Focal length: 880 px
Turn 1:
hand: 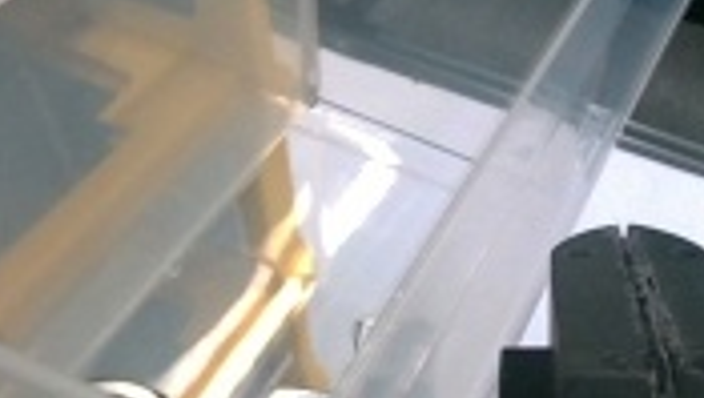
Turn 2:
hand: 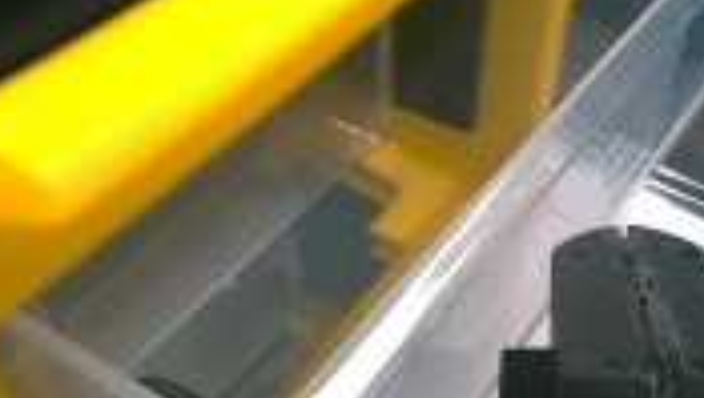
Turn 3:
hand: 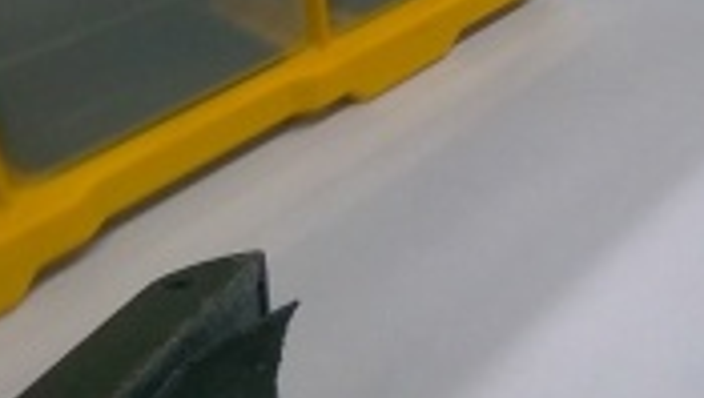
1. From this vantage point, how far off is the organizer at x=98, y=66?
I'd estimate 279mm.
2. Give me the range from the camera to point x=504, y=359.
I'd estimate 245mm.
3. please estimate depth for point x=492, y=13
Around 401mm.
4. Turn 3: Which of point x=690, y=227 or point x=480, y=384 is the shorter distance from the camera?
It looks like point x=480, y=384 is nearer.
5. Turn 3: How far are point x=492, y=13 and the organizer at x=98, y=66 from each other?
Roughly 188mm in a straight line.
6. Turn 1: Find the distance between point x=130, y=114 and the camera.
Roughly 164mm.
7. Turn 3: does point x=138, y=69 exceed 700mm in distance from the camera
no
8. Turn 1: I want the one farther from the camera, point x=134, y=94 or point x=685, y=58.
Point x=685, y=58 is deeper.
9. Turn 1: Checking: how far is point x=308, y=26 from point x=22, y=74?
Close to 74mm.
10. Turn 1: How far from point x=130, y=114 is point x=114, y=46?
Close to 16mm.
